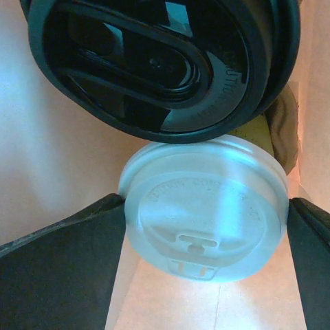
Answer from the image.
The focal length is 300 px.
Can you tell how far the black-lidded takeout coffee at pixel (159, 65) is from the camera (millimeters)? 105mm
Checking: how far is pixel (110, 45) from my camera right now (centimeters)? 10.7cm
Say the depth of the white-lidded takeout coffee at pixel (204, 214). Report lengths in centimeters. 12.5cm
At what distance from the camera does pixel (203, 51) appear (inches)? 3.7in
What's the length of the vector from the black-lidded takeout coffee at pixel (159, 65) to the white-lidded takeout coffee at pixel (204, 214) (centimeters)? 6.2cm
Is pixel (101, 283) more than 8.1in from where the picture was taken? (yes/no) no
